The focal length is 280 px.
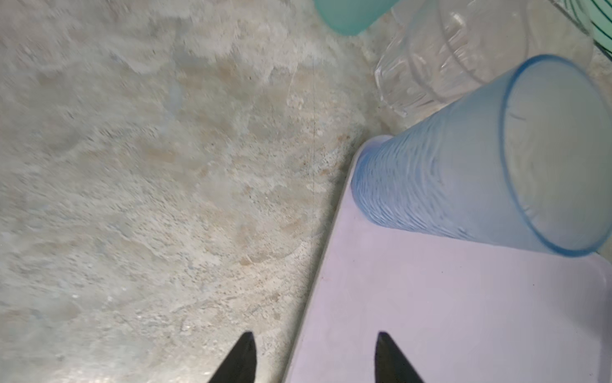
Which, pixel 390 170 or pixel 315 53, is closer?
pixel 390 170

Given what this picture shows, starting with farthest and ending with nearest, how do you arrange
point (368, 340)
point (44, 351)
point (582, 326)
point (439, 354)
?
point (582, 326), point (439, 354), point (368, 340), point (44, 351)

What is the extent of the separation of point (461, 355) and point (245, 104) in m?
0.288

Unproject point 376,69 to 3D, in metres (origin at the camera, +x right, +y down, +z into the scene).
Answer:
(0.066, -0.107, 0.258)

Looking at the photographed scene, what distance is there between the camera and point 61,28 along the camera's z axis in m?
0.186

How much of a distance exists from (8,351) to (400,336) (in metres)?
0.265

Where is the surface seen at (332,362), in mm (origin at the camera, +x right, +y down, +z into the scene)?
(22, 126, 223)

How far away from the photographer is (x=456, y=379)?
257 millimetres

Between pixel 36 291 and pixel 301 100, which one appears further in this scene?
pixel 301 100

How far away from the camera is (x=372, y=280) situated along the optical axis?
23.9cm

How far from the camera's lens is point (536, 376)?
0.289m

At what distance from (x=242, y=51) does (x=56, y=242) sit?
175 mm

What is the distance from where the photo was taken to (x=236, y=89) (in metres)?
0.219

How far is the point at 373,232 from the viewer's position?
0.796 ft

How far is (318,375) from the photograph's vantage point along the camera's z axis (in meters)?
0.219

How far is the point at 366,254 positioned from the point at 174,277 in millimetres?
149

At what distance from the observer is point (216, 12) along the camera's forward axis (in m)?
0.218

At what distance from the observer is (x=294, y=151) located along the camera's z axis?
0.229 metres

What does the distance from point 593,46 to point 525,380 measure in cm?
42.6

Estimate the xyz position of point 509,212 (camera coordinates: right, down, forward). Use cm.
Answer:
(7.8, 0.7, 10.4)

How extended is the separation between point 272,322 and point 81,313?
12.1 centimetres

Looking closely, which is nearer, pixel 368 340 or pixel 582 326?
pixel 368 340

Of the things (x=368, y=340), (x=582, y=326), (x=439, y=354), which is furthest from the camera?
(x=582, y=326)
